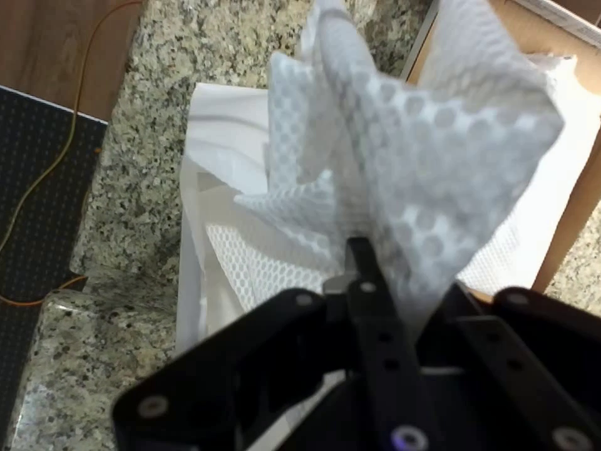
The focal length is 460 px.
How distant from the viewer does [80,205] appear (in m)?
1.323

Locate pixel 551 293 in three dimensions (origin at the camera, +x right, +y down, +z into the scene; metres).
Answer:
(0.391, 0.106, 0.718)

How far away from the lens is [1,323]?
55.03 inches

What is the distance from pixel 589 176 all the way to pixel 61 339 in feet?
2.249

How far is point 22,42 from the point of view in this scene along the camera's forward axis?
45.74 inches

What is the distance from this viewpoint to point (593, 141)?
23.57 inches

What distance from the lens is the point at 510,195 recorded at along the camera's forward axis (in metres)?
0.114

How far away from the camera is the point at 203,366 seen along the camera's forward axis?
96 millimetres

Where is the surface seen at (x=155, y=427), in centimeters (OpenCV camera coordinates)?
(-2.6, 3.6, 8.1)

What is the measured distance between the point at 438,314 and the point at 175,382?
0.068 m

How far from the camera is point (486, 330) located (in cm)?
10.2

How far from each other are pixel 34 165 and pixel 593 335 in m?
1.417

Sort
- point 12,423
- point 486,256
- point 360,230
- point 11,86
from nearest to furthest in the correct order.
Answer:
point 360,230 → point 12,423 → point 486,256 → point 11,86

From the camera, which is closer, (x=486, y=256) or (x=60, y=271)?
(x=486, y=256)

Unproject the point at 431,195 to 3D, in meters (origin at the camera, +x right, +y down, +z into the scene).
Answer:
(0.035, -0.008, 0.123)

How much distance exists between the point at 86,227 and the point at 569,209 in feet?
2.089

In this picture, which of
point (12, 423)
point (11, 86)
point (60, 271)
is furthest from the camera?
point (60, 271)

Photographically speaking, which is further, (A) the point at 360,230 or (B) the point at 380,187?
(A) the point at 360,230

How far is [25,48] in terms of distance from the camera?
1168 millimetres

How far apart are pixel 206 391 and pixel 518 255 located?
61.9 cm

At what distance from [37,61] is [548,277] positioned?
1260mm

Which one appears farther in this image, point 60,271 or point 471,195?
point 60,271

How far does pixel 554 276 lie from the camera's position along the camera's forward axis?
65.6cm
